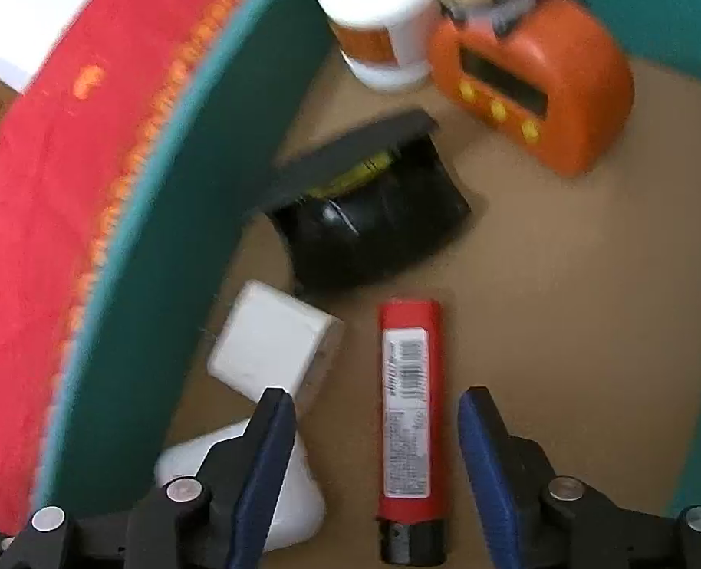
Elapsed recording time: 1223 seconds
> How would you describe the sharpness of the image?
The image is somewhat soft and slightly blurry.
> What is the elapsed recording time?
The elapsed recording time is 1223 seconds.
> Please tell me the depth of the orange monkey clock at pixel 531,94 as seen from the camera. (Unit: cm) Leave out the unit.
12.8
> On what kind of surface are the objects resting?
The plain brown bottom of a teal-sided container
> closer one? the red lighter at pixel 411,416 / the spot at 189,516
spot at 189,516
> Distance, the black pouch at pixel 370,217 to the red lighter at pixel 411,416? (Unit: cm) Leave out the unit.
6.9
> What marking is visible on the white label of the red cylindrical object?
A barcode with small printed text
